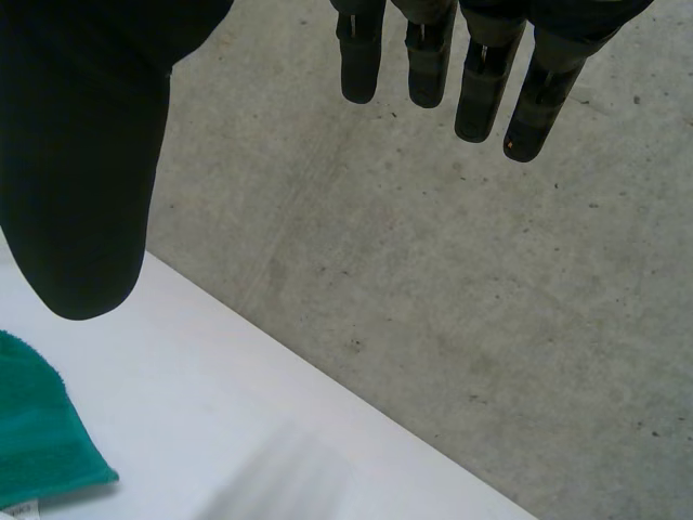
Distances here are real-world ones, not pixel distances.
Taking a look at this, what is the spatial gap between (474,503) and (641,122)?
579 millimetres

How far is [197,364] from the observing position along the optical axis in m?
0.56

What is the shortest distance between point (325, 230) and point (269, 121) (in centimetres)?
20.9

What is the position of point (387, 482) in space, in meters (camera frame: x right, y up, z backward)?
(0.057, -0.288, -0.539)

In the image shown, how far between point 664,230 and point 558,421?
1.033ft

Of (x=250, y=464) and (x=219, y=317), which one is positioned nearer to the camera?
(x=250, y=464)

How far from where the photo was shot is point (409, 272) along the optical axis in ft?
2.23

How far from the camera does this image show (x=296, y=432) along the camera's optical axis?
21.06 inches

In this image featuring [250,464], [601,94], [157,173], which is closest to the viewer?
[250,464]

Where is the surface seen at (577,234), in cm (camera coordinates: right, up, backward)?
(34.0, 3.2, -61.3)

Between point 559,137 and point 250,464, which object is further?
point 559,137

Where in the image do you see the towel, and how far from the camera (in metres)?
(33, 433), 0.343 metres

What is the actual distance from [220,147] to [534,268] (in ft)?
1.82

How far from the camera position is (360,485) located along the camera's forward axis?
0.51 m

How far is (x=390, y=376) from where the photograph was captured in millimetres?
701

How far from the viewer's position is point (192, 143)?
767 mm

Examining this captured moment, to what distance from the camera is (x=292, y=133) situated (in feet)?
2.35

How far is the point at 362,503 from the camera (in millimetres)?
481
